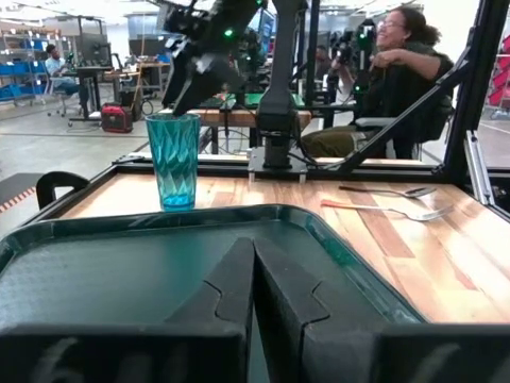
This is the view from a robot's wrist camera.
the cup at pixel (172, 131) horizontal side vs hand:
left
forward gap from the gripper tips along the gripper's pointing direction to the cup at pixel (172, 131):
41.5 cm
